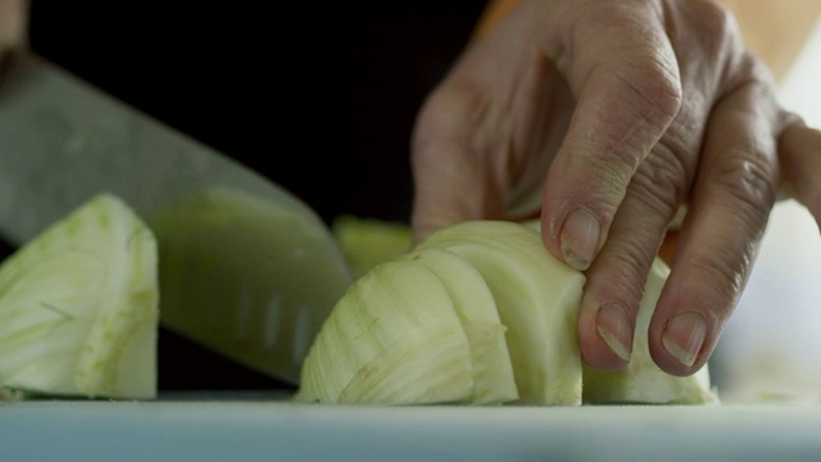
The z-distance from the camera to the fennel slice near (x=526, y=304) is 39.7 centimeters.
